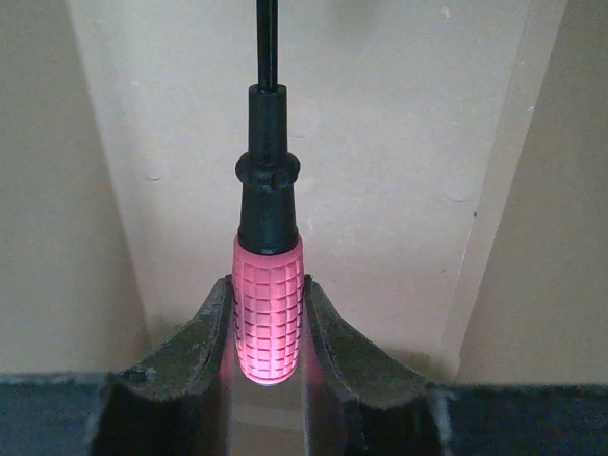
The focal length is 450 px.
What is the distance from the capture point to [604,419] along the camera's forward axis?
3.4 centimetres

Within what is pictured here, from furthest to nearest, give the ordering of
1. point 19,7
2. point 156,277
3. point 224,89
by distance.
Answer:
1. point 156,277
2. point 224,89
3. point 19,7

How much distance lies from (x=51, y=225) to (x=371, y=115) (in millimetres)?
145

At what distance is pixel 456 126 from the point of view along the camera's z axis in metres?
0.199

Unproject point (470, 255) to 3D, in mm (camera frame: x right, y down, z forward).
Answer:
(83, 14, 232)

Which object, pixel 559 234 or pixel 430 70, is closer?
pixel 559 234

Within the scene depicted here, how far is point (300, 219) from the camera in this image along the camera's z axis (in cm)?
23.3

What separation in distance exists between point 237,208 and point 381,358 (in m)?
0.164

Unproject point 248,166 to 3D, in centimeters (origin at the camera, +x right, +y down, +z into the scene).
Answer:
(-1.4, -1.5, 11.1)

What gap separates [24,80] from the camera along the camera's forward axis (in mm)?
160

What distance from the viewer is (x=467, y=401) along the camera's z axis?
3.3 cm

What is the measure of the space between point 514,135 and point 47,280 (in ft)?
0.682

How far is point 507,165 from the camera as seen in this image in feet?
0.665

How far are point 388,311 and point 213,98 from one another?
150 millimetres

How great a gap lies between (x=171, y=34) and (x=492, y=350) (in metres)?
0.204

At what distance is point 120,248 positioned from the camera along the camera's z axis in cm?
24.2

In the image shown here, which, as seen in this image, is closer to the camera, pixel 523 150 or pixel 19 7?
pixel 19 7

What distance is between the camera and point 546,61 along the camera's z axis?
177 mm

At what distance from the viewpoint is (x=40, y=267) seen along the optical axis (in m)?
0.179

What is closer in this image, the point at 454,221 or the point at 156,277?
the point at 454,221

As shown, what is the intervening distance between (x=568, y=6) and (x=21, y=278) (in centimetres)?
22.6

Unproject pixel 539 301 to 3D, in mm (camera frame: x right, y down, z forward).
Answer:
(88, 28, 173)

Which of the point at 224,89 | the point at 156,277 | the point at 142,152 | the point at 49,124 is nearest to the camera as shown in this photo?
the point at 49,124
